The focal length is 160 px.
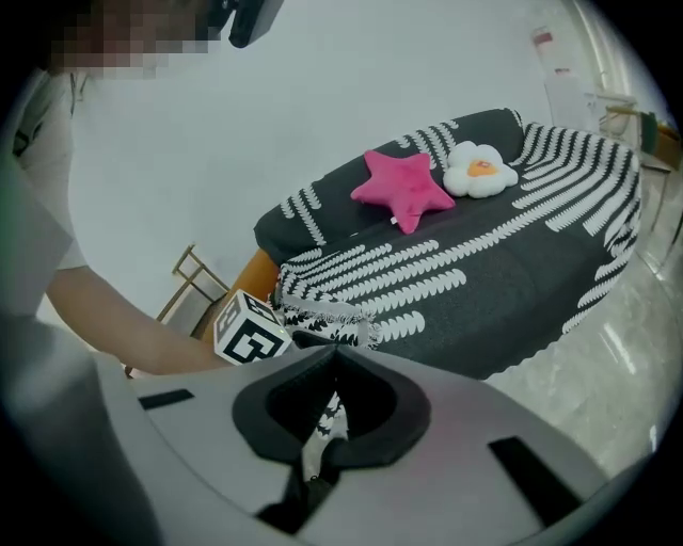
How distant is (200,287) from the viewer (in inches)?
34.82

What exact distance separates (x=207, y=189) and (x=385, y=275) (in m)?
0.958

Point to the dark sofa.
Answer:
[554,287]

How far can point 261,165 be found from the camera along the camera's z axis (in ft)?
2.056

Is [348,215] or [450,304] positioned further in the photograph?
[348,215]

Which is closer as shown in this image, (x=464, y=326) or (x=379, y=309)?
(x=464, y=326)

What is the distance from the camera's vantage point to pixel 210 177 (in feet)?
2.041

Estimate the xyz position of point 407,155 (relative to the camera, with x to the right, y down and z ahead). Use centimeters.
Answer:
(27.7, -46.7, 55.1)

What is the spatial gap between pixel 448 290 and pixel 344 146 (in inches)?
26.89

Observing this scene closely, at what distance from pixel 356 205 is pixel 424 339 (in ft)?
1.864

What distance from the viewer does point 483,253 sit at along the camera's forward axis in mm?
305

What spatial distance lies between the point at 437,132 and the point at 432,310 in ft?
2.410

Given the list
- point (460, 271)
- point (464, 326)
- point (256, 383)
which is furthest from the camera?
point (460, 271)

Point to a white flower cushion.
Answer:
[479, 169]

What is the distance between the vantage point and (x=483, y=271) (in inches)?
11.10

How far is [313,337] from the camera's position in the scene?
0.271 metres

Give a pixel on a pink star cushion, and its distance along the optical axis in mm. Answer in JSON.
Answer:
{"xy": [403, 188], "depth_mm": 471}

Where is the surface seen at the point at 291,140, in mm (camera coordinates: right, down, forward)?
(-208, -559, 573)

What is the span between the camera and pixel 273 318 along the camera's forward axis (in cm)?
18.7

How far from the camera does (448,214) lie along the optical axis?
1.542 ft
